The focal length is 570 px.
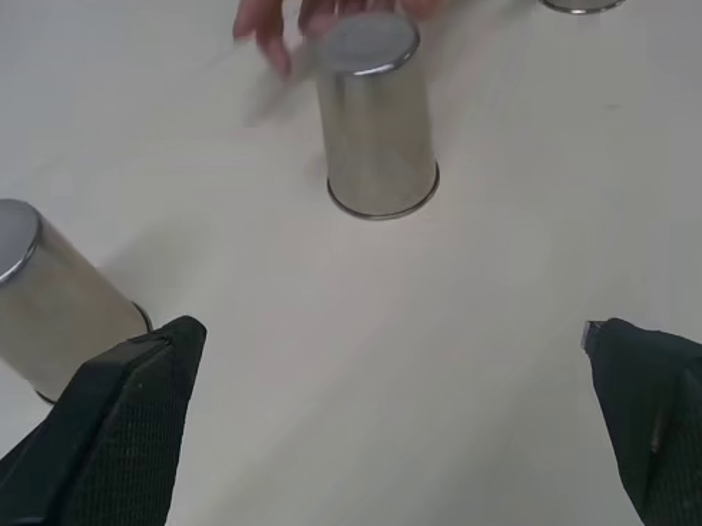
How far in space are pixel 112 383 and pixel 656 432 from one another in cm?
7.3

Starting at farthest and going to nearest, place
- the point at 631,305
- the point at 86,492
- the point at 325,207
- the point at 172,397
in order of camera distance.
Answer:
the point at 325,207 → the point at 631,305 → the point at 172,397 → the point at 86,492

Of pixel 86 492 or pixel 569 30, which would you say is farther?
pixel 569 30

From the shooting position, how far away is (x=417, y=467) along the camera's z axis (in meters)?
0.206

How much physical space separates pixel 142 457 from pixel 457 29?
356 mm

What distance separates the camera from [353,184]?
27.9 cm

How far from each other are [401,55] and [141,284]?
0.167 metres

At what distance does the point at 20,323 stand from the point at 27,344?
13 millimetres

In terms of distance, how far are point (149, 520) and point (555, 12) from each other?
1.255 ft

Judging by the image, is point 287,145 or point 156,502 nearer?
point 156,502

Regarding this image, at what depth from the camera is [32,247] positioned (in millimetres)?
207

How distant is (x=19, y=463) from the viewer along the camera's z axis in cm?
5.9

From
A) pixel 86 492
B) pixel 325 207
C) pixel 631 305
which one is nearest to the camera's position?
pixel 86 492

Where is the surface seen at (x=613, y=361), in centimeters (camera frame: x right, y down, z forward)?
(4.3, 1.6, 9.1)

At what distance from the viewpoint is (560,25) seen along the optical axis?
0.355 m

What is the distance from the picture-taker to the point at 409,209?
28.7cm

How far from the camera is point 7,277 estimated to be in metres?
0.201

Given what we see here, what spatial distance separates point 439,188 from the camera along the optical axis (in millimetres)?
292

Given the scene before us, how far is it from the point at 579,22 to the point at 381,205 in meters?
0.188

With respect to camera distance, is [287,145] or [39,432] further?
[287,145]

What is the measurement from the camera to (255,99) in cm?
35.7

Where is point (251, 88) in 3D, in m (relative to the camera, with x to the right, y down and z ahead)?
(-0.063, -0.111, 0.364)

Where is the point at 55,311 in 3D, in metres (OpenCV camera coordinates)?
(-0.116, 0.019, 0.219)
